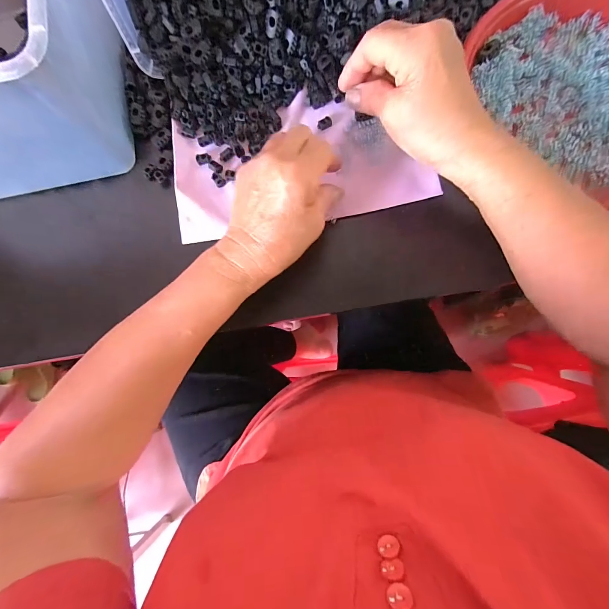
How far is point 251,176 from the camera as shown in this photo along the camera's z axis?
0.782 ft

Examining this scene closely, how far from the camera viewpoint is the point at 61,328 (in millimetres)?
517

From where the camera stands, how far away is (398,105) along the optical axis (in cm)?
21.7

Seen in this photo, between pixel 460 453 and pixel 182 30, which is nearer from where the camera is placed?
pixel 460 453

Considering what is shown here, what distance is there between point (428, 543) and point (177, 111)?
0.42m

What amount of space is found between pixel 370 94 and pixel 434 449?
0.28 m

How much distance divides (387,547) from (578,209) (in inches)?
10.30

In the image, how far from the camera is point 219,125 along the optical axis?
1.063ft

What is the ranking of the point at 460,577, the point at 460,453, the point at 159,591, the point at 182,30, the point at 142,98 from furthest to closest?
the point at 142,98 > the point at 182,30 > the point at 460,453 > the point at 159,591 > the point at 460,577

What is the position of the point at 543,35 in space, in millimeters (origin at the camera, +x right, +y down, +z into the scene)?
(240, -270, 310)

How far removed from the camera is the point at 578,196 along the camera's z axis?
0.23m

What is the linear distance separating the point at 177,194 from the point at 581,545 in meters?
0.39

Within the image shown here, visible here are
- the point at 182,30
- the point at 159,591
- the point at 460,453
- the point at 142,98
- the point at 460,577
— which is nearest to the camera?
the point at 460,577

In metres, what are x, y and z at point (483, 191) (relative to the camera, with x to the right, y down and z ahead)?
(0.135, -0.086, 0.233)

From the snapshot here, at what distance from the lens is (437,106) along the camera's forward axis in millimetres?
209

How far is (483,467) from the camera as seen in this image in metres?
0.20

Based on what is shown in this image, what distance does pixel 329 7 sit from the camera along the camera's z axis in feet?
0.97

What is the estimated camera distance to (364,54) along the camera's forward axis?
0.767ft

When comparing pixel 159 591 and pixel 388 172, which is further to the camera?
pixel 388 172

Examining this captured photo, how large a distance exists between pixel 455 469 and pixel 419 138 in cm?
23.2

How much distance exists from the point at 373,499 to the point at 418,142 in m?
0.25

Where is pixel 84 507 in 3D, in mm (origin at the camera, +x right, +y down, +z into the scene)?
(-147, 136, 207)
